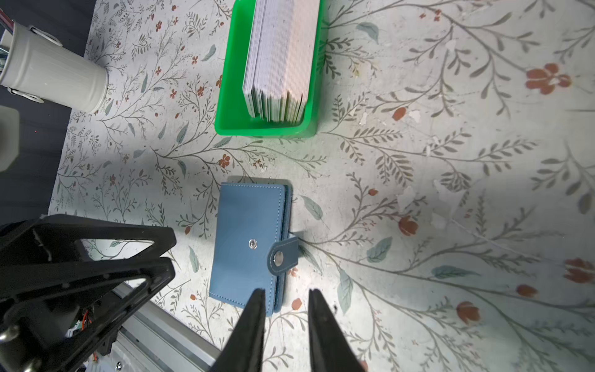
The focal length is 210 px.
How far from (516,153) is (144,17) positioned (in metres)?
0.528

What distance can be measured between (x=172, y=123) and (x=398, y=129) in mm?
285

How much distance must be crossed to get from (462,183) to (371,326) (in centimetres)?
11.4

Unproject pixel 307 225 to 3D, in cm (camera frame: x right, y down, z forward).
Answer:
(1.8, 3.6, 18.4)

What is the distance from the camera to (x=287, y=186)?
0.631ft

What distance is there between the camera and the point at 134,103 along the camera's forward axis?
34.7cm

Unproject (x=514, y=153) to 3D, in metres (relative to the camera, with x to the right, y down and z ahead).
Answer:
(0.142, -0.016, 0.130)

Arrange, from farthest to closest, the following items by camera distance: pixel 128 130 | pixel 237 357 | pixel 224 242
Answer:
pixel 128 130, pixel 224 242, pixel 237 357

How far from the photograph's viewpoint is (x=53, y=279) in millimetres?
101

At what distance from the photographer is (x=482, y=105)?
0.140 meters

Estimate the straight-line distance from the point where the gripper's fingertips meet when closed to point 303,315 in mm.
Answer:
99

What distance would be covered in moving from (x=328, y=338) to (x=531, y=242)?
0.466ft

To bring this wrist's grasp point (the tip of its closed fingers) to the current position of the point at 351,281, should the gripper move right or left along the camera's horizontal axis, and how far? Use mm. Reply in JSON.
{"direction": "right", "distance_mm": 51}

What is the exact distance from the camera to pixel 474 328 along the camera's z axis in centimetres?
12.8

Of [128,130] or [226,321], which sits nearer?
[226,321]

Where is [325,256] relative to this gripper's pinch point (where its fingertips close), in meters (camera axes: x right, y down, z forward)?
(0.033, 0.008, 0.079)

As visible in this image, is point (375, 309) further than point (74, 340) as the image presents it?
Yes

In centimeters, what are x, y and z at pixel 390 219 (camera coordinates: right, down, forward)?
(7.8, 2.7, 15.6)

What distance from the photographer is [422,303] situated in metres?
0.141

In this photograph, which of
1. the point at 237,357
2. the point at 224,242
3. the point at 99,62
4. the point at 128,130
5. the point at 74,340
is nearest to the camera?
the point at 237,357

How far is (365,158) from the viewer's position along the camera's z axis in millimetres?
170

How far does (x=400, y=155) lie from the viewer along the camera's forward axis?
15.8cm

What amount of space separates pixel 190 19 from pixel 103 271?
330 mm

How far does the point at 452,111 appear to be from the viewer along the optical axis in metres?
0.147

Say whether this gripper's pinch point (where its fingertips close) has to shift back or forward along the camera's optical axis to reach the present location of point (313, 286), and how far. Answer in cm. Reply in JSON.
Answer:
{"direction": "forward", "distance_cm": 8.1}

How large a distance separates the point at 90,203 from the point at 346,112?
0.458 m
